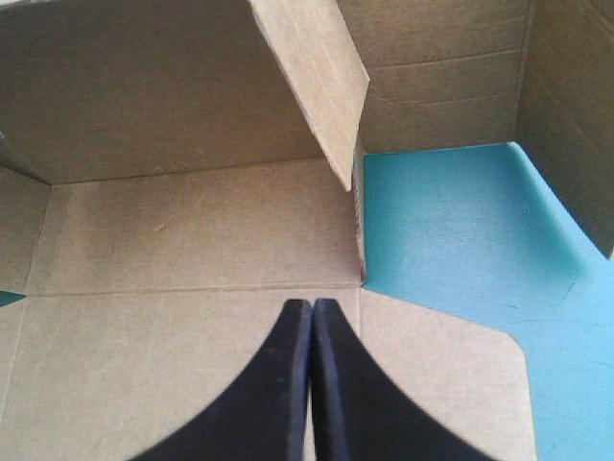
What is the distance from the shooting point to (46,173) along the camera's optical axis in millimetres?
393

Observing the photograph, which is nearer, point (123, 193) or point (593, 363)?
point (593, 363)

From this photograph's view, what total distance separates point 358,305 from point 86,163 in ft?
0.779

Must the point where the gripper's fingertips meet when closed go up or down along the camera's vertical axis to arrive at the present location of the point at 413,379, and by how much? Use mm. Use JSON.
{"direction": "down", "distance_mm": 70}

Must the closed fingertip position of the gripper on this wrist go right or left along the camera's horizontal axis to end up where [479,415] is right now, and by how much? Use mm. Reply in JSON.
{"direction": "right", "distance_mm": 97}

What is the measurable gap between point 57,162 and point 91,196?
42 millimetres

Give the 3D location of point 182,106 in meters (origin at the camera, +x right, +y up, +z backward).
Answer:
(-0.076, 0.063, -0.294)

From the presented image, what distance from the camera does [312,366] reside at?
10.0cm

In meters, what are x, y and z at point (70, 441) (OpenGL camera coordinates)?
(-0.168, -0.167, -0.342)

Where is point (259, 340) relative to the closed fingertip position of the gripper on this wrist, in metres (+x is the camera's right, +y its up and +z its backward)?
(-0.034, -0.059, -0.206)

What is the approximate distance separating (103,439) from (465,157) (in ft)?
1.052

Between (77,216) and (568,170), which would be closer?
(568,170)

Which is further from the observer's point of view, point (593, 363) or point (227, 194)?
point (227, 194)

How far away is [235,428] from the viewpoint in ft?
0.217

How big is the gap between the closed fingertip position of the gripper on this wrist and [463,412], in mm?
194

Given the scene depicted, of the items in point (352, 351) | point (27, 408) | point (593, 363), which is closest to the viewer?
point (352, 351)

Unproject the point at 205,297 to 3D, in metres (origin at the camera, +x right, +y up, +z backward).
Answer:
(-0.074, -0.066, -0.350)

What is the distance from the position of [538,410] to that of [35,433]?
1.121ft

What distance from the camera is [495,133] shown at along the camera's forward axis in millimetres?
337

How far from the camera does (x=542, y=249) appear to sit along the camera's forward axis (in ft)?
0.975

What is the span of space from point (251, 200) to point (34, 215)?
0.191 metres

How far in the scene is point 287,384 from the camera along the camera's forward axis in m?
0.080

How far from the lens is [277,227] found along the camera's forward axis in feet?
1.154

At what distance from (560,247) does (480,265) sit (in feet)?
0.159

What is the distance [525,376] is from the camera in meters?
0.274

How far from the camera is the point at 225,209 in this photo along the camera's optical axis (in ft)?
1.204

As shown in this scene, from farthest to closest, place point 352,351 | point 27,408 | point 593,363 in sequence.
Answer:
point 27,408 → point 593,363 → point 352,351
